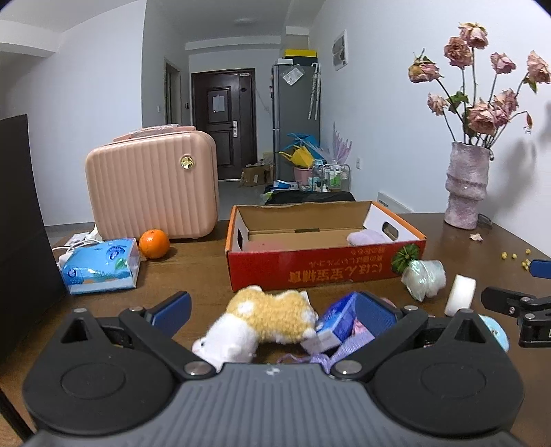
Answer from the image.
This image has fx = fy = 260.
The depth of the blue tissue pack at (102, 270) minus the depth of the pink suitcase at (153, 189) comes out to -14.4 cm.
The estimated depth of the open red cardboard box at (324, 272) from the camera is 38.0 cm.
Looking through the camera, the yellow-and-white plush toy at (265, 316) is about 25.8 cm away.
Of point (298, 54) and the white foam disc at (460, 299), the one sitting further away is point (298, 54).
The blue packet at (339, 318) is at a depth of 24.8 cm.
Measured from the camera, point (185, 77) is 372.7 cm away.
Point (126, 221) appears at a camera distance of 51.1 cm.
